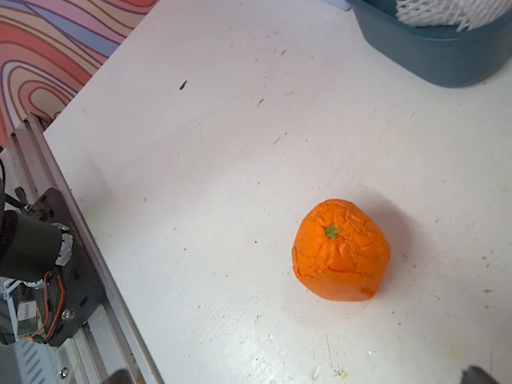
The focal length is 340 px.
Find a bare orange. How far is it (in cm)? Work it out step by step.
Location: (340, 253)
Edge pixels: (296, 235), (387, 269)
Apparent span = √((387 - 296)² + (269 - 235)²) = 97 px
Real span ≈ 6.3 cm
Distance from the camera = focal length × real span / apparent span = 340 × 6.3 / 97 = 22.1 cm
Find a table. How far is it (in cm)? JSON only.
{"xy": [251, 102], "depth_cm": 37.4}
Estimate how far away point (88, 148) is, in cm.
46.4
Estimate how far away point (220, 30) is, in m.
0.45
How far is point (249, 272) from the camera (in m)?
0.29
